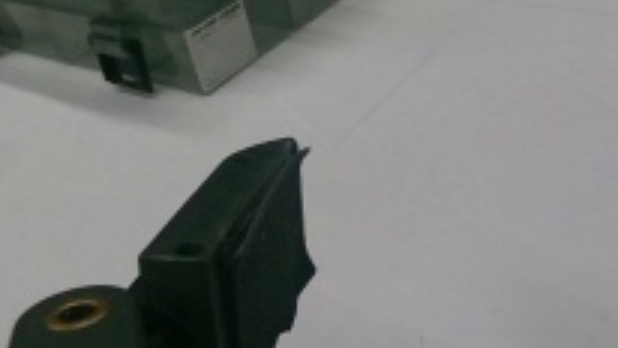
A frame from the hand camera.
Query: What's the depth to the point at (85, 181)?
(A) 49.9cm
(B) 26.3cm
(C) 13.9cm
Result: (B) 26.3cm
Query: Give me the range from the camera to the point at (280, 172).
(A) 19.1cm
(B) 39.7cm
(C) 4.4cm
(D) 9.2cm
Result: (D) 9.2cm
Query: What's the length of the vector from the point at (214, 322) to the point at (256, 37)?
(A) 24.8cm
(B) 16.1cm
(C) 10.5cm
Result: (A) 24.8cm
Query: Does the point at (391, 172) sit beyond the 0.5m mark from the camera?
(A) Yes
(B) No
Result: (B) No
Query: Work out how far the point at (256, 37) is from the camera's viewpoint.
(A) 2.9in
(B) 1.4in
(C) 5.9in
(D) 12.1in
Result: (D) 12.1in
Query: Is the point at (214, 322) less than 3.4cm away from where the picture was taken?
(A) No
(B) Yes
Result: (A) No
